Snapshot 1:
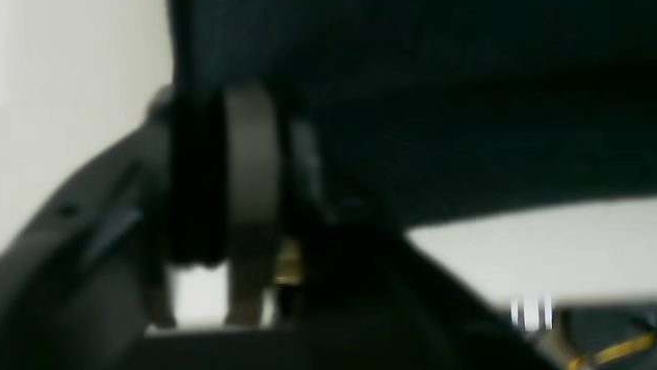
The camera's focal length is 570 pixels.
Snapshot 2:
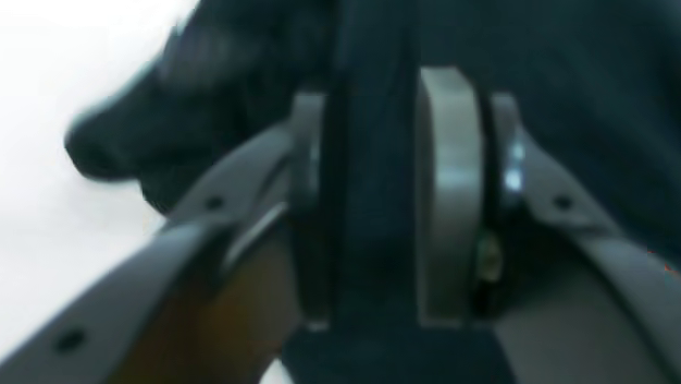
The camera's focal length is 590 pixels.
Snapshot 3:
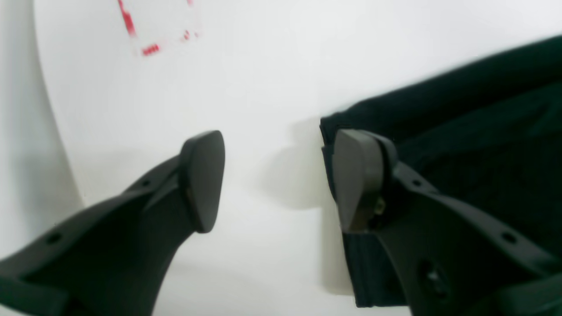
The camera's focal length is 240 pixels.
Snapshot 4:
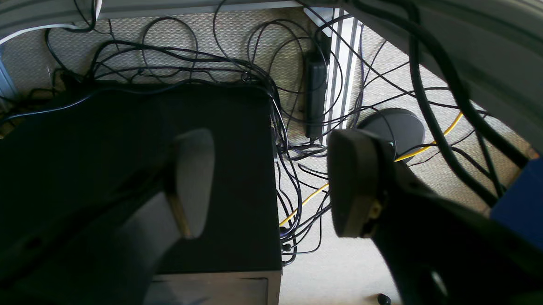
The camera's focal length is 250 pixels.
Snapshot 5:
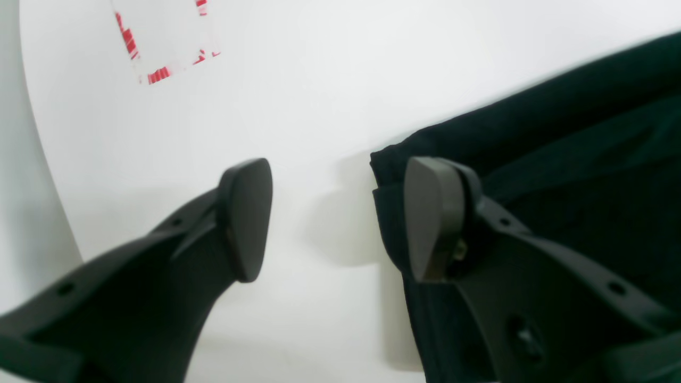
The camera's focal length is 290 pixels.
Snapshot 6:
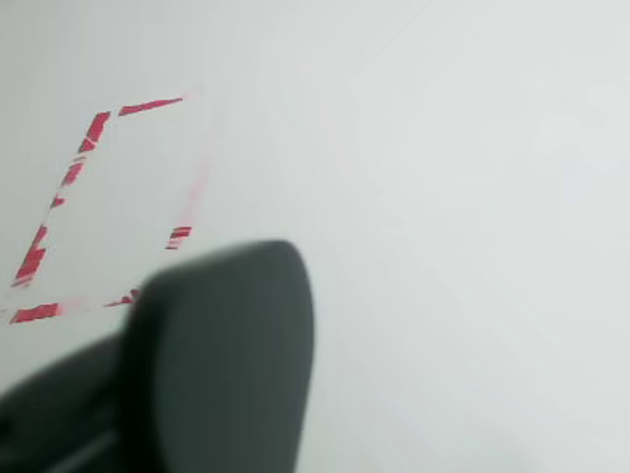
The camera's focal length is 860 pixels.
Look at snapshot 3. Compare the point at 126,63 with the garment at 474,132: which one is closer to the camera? the garment at 474,132
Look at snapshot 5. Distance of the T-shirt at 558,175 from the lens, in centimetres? approximately 17 cm
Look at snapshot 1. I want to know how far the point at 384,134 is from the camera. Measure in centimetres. approximately 13 cm
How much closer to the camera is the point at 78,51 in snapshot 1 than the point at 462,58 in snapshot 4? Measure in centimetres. 6 cm
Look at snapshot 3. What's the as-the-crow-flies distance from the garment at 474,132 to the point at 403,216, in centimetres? approximately 15 cm
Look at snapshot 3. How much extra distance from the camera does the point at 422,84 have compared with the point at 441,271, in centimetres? approximately 11 cm
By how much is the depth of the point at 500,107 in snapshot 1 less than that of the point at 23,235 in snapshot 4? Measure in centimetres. 15 cm
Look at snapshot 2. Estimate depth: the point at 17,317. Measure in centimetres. approximately 29 cm
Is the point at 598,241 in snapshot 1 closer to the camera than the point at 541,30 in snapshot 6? yes
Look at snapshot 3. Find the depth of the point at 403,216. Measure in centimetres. approximately 8 cm
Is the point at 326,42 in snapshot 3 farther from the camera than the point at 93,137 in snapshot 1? yes
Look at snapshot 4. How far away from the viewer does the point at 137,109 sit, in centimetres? approximately 52 cm
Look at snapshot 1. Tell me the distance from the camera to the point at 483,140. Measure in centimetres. approximately 14 cm
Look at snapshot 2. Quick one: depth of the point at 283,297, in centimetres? approximately 10 cm
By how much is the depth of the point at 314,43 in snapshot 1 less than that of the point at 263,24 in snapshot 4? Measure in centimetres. 45 cm
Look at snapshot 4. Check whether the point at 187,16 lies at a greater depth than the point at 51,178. yes
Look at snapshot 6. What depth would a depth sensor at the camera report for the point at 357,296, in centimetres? approximately 35 cm
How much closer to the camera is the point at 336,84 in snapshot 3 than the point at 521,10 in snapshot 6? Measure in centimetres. 26 cm
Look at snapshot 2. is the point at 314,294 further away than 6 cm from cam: yes
